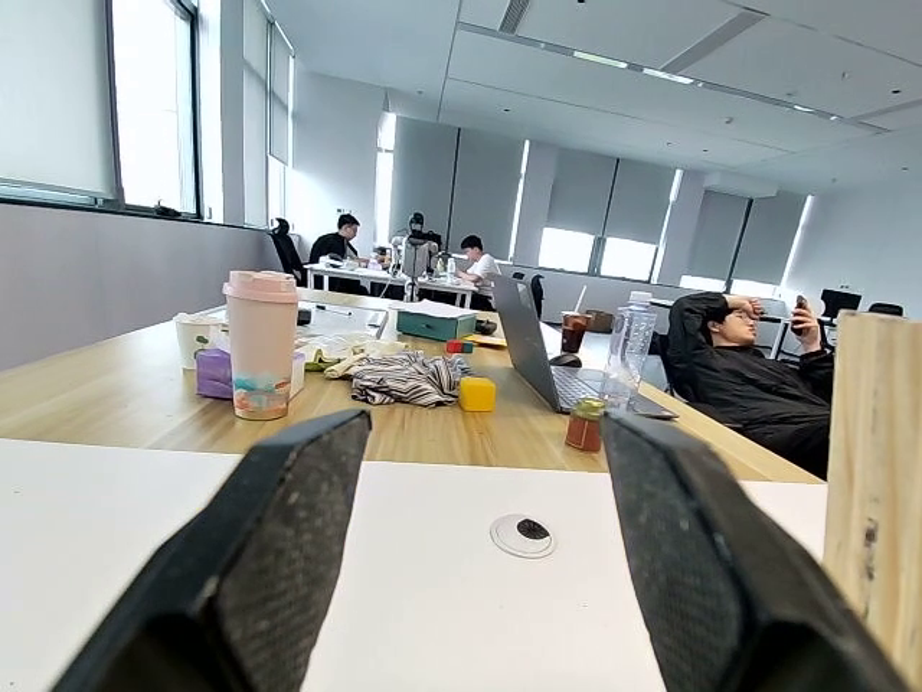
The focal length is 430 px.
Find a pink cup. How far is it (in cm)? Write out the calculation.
Location: (261, 296)
Edge pixels: (260, 271), (260, 418)
Size in pixels = 418 - 271 = 147 px
Real size ≈ 17.5 cm
Depth = focal length × real size / size in pixels = 430 × 17.5 / 147 = 51.2 cm
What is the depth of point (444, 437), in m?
0.56
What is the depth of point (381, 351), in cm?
80.6
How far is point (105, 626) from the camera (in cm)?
4.7
